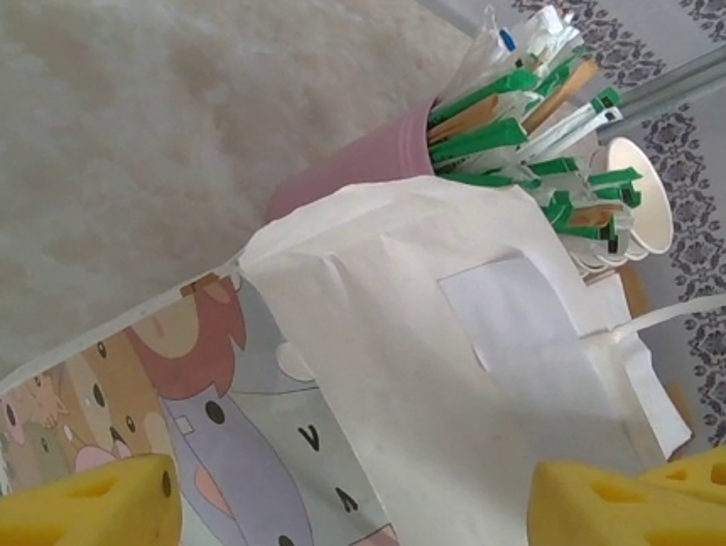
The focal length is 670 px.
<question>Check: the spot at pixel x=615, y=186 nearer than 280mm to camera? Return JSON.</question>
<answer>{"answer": false}</answer>
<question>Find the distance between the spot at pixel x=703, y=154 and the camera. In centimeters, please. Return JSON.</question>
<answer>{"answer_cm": 88.5}</answer>
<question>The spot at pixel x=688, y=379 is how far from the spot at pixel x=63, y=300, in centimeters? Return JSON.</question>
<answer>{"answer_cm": 75.4}</answer>
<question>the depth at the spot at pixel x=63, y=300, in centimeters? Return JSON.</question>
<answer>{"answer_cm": 36.9}</answer>
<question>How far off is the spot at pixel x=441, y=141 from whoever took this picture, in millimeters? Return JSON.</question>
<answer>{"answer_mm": 374}</answer>
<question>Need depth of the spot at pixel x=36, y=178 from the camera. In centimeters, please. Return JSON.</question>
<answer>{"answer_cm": 37.6}</answer>
